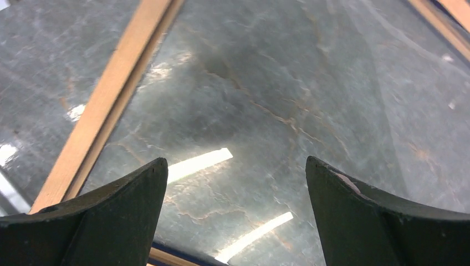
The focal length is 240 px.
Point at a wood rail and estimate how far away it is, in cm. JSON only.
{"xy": [105, 105], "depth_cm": 16.7}
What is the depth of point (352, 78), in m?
0.213
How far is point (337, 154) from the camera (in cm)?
22.8
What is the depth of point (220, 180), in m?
0.213
